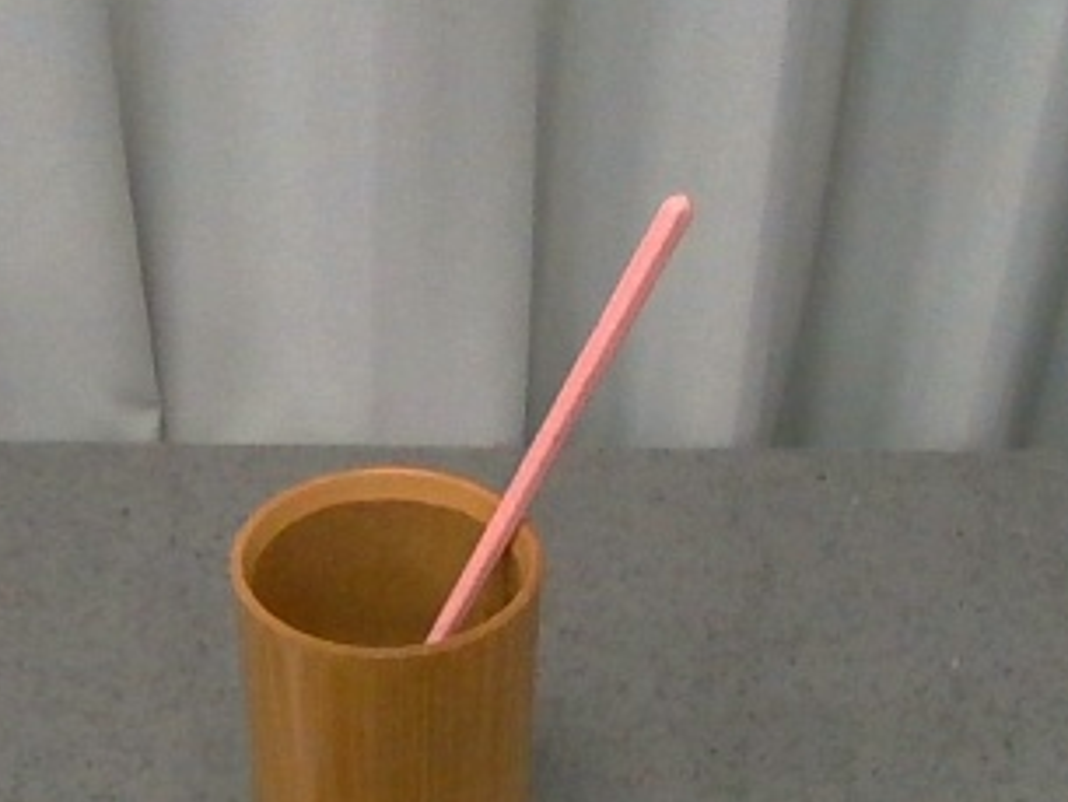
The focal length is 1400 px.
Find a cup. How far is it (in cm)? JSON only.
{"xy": [386, 733], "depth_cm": 34.8}
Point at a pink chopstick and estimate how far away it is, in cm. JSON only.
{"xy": [646, 267], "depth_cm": 35.8}
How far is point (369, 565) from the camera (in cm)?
41.1
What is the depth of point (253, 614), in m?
0.351
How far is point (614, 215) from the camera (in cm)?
63.2
